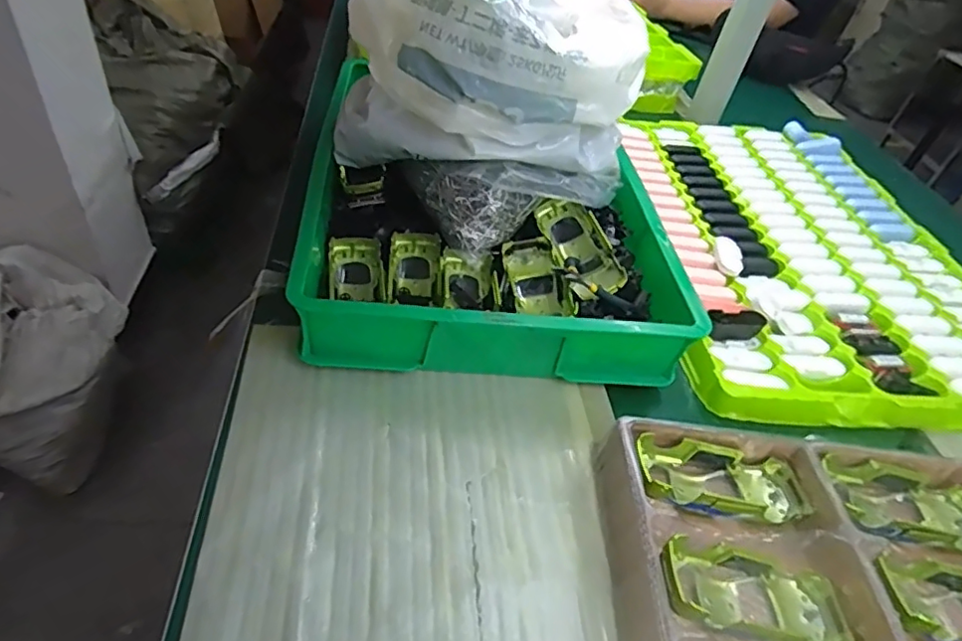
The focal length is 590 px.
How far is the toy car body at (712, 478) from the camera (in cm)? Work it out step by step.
Edges: (639, 466), (810, 505)
Physical size ≈ 13.6 cm
Apparent size = √((810 − 639)² + (505 − 466)²) = 175 px
Distance from the camera = focal length × physical size / apparent size = 590 × 13.6 / 175 = 45.9 cm
